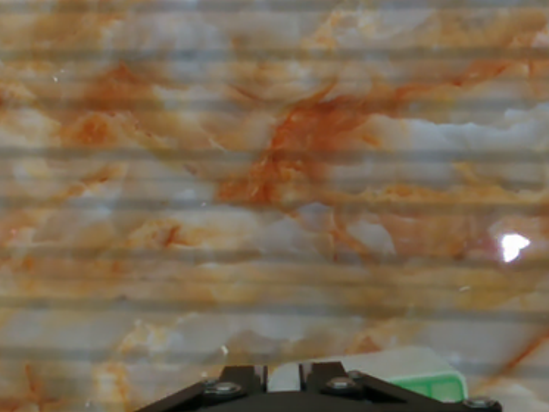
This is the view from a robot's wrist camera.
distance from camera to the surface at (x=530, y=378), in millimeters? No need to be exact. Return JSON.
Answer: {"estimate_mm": 496}
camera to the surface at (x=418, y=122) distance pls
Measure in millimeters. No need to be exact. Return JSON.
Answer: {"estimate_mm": 515}
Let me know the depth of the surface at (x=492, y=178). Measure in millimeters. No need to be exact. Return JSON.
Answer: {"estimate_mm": 506}
